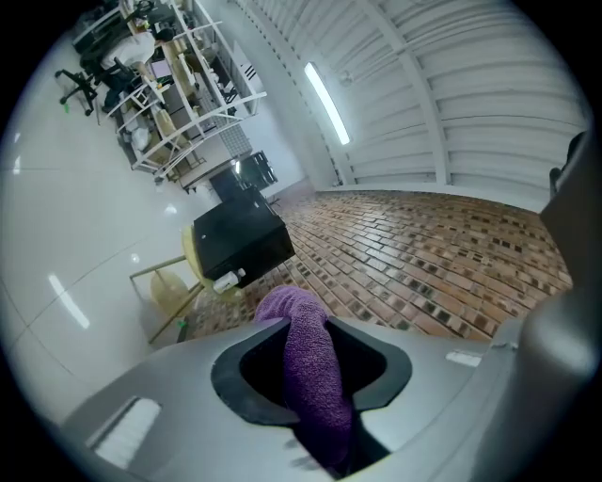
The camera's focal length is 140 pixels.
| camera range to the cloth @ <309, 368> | 7.1 centimeters |
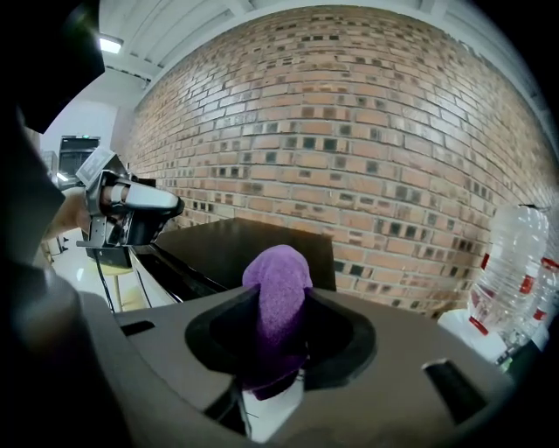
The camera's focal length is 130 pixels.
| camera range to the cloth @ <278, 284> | 9.3 centimeters |
